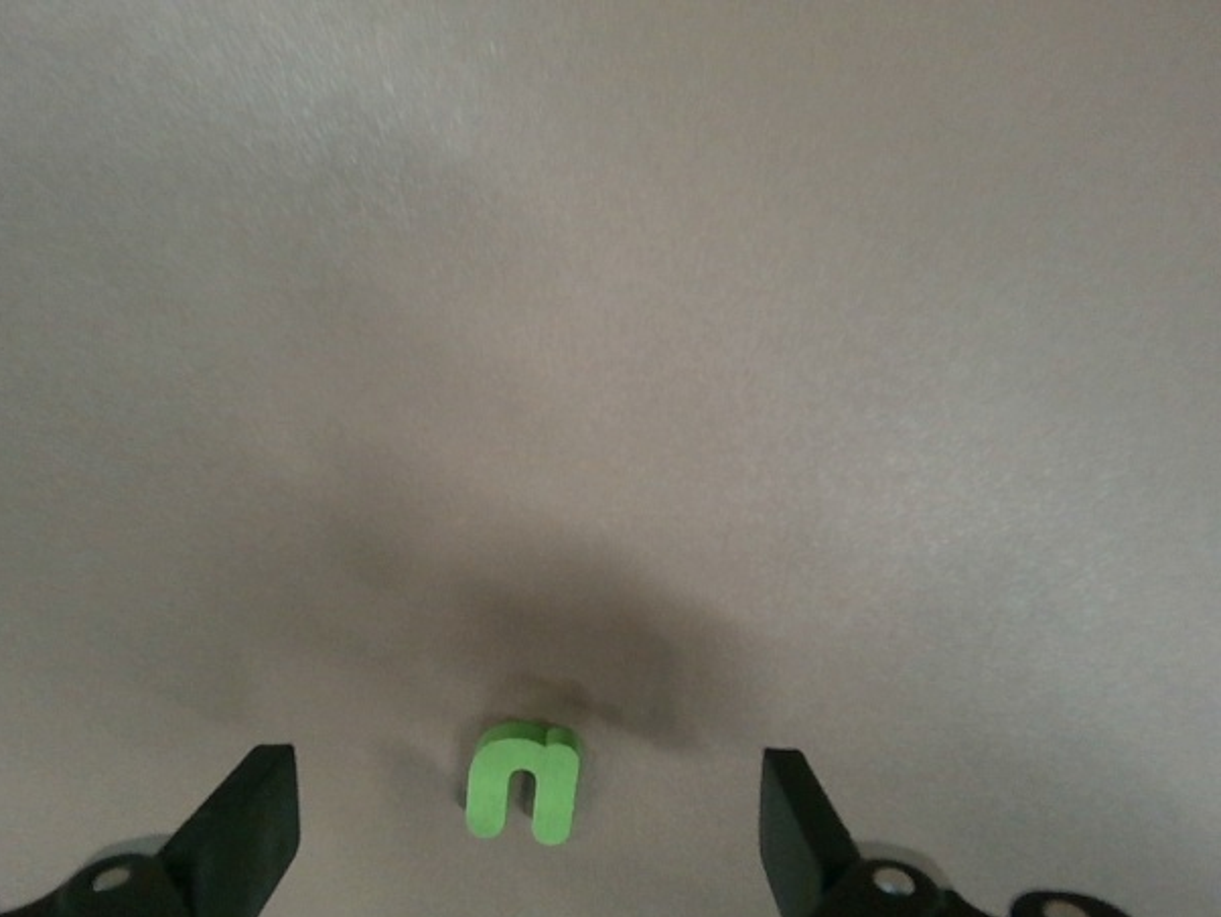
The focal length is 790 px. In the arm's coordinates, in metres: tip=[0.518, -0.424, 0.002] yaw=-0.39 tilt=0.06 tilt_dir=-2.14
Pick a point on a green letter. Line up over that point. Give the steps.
Green letter: pixel (520, 745)
Spot straight below the gripper: (530, 786)
Gap right in the image ≈ -0.002 m
Gap up in the image ≈ 0.009 m
Image right, in the arm's axes = (cos(yaw), sin(yaw)) = (cos(-0.39), sin(-0.39)) = (0.925, -0.380)
Image up, in the arm's axes = (-sin(yaw), cos(yaw)) = (0.380, 0.925)
Move = gap right × image right + gap up × image up = -0.002 × (0.925, -0.380) + 0.009 × (0.380, 0.925) = (0.002, 0.009) m
New position = tip + move = (0.518, -0.424) + (0.002, 0.009) = (0.520, -0.415) m
Distance to move = √(0.002² + 0.009²) = 0.009 m
Lined up before moving (within 0.02 m)? 0.009 < 0.02, so yes
